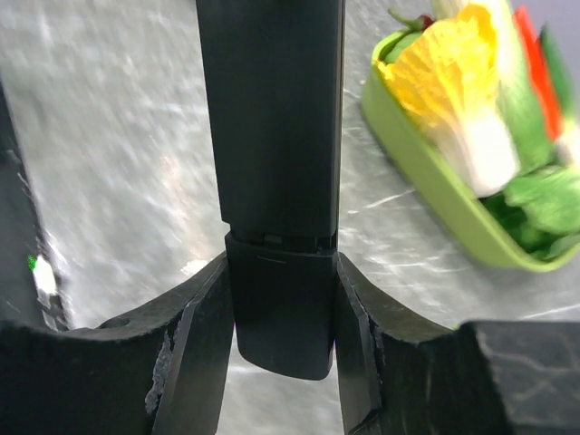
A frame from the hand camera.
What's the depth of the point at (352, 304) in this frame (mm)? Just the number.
94
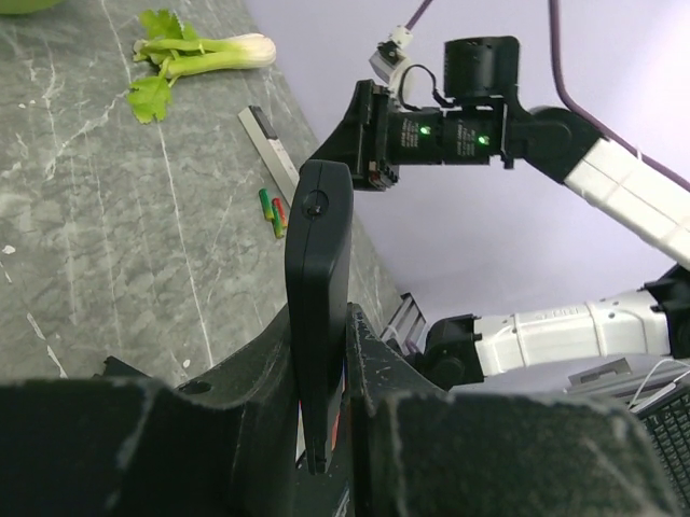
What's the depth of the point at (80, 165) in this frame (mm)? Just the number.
328
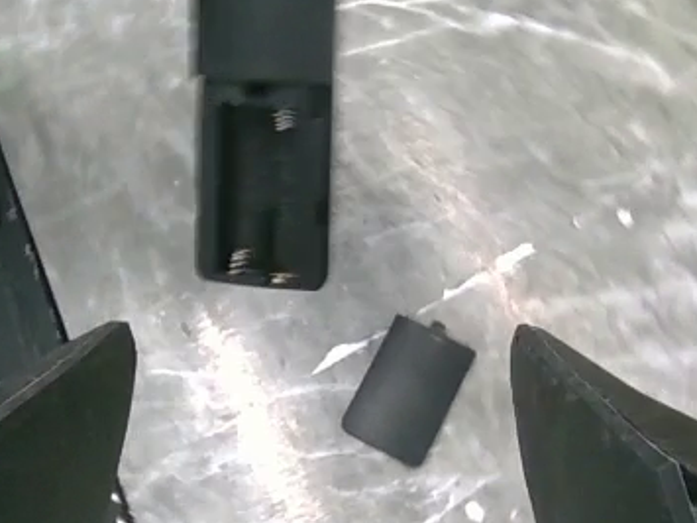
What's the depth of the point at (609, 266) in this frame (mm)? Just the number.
335
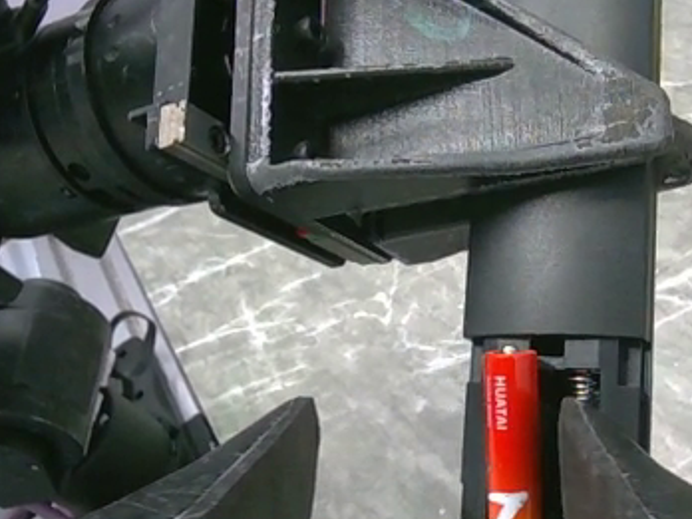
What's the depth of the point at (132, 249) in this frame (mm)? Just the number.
599
